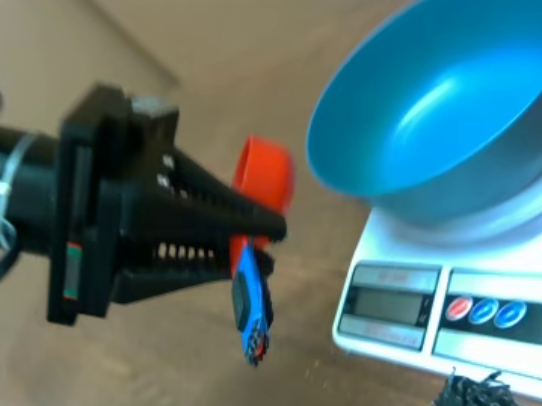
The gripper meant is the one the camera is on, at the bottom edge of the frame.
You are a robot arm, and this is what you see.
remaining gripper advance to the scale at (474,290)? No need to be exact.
17 centimeters from the fingertips.

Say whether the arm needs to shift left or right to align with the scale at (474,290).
Right!

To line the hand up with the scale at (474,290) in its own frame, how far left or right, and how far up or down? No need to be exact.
It's 16 centimeters to the right and 8 centimeters down in the gripper's frame.

